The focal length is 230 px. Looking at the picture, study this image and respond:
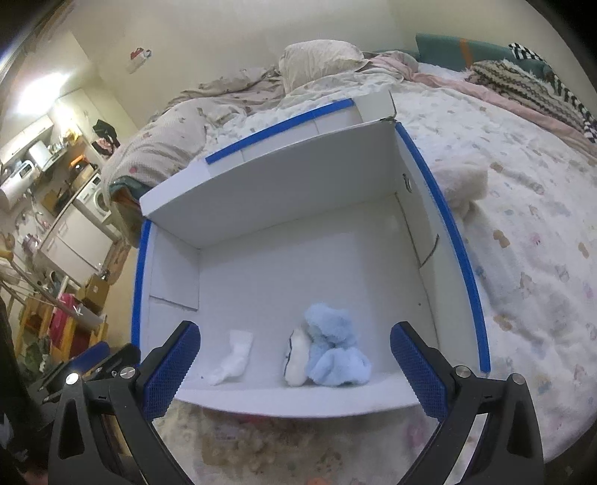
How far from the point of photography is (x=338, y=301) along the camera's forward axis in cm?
25.7

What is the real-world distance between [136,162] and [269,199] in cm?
47.9

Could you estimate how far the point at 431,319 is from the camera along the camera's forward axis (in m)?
0.21

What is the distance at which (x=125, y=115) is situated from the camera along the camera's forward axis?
229.5 cm

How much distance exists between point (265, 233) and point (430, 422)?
1.038 ft

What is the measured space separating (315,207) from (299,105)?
25.82 inches

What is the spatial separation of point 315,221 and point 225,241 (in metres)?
0.15

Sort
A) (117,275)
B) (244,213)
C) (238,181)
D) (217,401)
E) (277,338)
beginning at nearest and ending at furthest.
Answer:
(217,401) → (238,181) → (277,338) → (244,213) → (117,275)

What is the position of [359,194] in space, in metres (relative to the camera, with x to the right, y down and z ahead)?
(0.079, -0.081, 0.277)

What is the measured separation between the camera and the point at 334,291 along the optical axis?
0.26 m

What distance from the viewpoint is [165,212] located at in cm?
26.5

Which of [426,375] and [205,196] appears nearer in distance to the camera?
[426,375]

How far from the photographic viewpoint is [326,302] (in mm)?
262

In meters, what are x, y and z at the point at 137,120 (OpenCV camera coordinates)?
(-1.212, -1.051, 1.191)

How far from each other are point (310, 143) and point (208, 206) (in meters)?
0.15

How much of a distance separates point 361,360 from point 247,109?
1228mm

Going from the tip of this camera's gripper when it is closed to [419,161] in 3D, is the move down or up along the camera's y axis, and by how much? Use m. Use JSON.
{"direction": "up", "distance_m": 0.114}

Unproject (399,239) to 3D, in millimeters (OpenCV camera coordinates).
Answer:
(122, -23, 255)

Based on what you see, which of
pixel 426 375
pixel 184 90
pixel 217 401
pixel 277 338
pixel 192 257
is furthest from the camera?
pixel 184 90

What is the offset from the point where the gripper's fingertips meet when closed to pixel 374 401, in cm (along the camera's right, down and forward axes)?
(5.2, 6.1, -0.1)

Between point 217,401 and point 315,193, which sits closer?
point 217,401

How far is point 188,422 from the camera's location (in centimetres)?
23.7

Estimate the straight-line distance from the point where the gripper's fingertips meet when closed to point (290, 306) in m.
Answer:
0.15

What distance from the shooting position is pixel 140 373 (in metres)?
0.06

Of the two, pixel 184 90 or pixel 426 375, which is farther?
pixel 184 90

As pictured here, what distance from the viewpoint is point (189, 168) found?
0.39 m

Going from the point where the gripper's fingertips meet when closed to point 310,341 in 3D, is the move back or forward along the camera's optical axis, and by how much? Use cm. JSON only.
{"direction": "forward", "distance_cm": 9.7}
